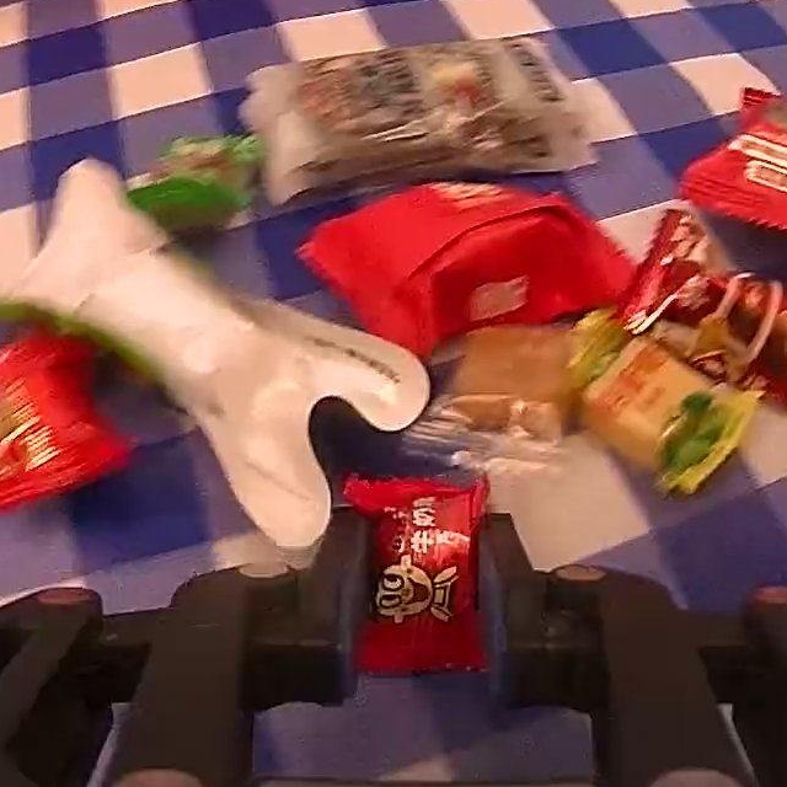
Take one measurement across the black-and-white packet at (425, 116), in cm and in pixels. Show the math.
Actual size ≈ 8.5 cm
Edge pixels: (253, 135), (578, 100)
Apparent size = √((578 - 253)² + (135 - 100)²) = 327 px
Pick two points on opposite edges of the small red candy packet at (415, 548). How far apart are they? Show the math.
Actual size ≈ 3.1 cm
Edge pixels: (415, 477), (415, 675)
Apparent size = 675 - 477 = 198 px
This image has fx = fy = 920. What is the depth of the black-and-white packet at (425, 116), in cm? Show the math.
Distance from the camera = focal length × actual size / apparent size = 920 × 8.5 / 327 = 23.9 cm
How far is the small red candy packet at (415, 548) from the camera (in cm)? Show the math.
Distance from the camera = focal length × actual size / apparent size = 920 × 3.1 / 198 = 14.4 cm
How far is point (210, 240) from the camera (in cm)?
22.6
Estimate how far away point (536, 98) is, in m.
0.234
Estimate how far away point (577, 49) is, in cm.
28.3
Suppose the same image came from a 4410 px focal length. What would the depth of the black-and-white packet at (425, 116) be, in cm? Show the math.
Distance from the camera = focal length × actual size / apparent size = 4410 × 8.5 / 327 = 114.6 cm
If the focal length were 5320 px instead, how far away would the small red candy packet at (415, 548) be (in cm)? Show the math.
Distance from the camera = focal length × actual size / apparent size = 5320 × 3.1 / 198 = 83.3 cm
